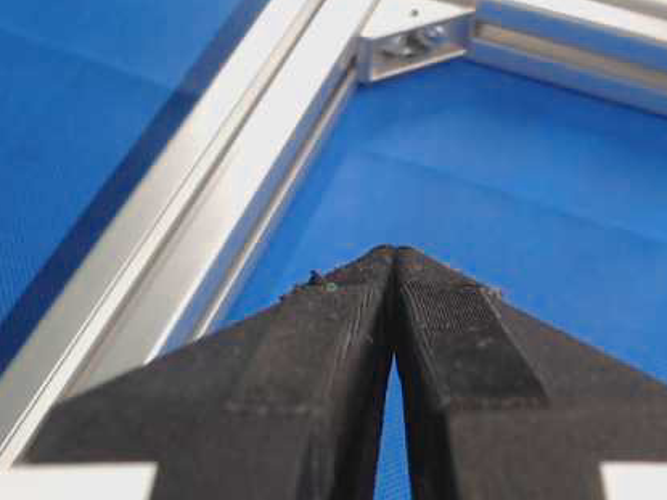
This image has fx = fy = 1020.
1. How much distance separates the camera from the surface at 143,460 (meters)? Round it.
0.07
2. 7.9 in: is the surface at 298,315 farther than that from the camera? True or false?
false
